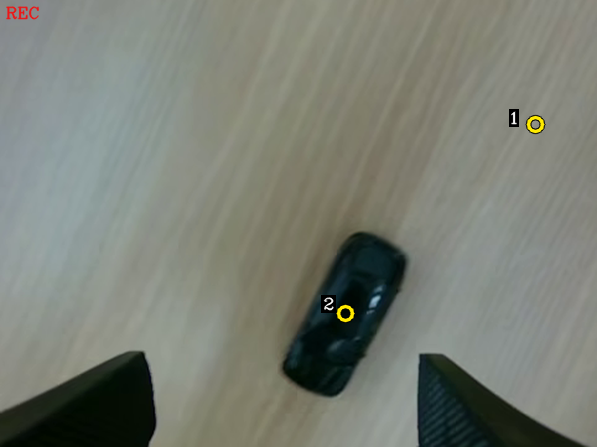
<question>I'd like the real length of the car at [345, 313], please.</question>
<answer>6.7 cm</answer>
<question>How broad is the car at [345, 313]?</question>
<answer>2.7 cm</answer>
